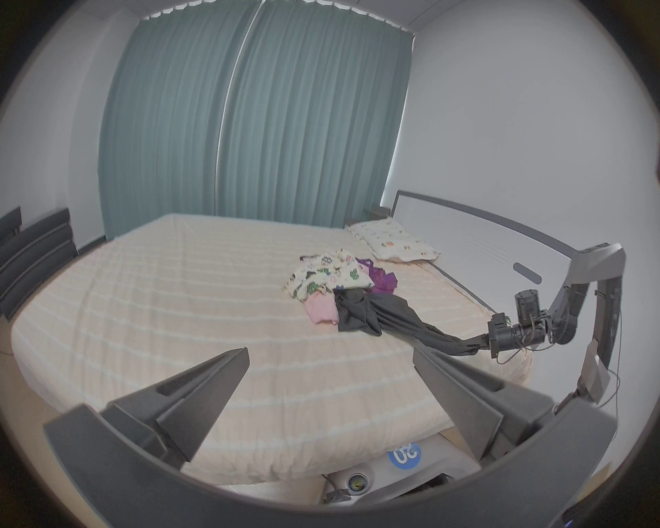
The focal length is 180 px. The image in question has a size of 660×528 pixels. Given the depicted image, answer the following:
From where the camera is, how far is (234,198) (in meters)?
1.539

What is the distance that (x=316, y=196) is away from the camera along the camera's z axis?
67.50 inches

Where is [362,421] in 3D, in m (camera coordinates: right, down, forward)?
(0.064, 0.298, 0.264)

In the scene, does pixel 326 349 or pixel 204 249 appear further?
pixel 204 249

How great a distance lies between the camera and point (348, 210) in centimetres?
188.6

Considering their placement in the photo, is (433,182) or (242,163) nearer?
(433,182)

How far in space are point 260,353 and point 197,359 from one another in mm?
140

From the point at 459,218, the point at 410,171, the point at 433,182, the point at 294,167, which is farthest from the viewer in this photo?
the point at 294,167

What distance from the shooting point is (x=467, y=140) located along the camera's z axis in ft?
2.660

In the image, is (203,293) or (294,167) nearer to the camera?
(203,293)

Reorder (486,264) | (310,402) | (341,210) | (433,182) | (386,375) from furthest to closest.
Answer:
(341,210) → (433,182) → (486,264) → (386,375) → (310,402)

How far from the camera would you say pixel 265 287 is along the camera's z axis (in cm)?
59.1

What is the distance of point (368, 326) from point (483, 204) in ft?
3.055

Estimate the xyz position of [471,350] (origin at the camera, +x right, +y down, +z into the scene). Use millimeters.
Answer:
(344, 209, 330)

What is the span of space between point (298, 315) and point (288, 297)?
89 millimetres

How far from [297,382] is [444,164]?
4.826ft

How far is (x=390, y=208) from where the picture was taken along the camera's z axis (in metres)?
1.681

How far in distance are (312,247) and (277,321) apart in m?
0.616

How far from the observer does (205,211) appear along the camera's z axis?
1.506 m

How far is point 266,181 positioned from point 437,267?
1.599 meters

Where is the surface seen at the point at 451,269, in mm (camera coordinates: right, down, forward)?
(743, 36, 947)

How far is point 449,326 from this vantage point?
56.8 centimetres

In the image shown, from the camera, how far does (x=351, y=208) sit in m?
1.889
